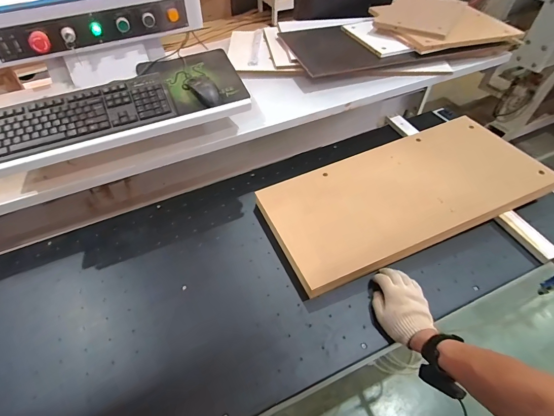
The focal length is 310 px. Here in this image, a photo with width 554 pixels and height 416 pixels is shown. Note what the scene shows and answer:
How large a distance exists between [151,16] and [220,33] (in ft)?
4.193

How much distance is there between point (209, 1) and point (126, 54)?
57.26 inches

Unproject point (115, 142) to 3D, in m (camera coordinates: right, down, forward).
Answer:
(-0.380, -0.153, 0.697)

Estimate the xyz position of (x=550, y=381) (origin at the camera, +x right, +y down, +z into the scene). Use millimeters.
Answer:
(320, 205, 395)

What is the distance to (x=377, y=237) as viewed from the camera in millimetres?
803

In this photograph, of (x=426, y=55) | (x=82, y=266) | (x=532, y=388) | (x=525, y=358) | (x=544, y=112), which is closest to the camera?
(x=532, y=388)

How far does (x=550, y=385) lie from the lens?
39.1 cm

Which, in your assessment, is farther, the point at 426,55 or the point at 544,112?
the point at 544,112

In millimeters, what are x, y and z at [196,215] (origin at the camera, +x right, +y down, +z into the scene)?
(-221, 20, 832)

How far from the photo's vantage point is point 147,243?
783 millimetres

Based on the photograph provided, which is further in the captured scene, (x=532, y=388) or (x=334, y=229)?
(x=334, y=229)

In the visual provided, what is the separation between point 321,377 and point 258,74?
33.65 inches

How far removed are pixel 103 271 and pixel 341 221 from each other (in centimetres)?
61.5

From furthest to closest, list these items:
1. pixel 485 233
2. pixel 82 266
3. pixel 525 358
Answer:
pixel 525 358 > pixel 485 233 > pixel 82 266

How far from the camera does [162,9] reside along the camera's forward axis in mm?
743

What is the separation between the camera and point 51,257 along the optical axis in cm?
77.2

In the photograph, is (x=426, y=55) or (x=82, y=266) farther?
(x=426, y=55)

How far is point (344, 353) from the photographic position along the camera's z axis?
63.5 cm

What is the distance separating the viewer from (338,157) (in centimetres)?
102.9

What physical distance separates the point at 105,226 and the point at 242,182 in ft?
1.333

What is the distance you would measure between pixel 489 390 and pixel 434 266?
343mm

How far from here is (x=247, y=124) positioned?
882 millimetres

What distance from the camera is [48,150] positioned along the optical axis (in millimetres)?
647
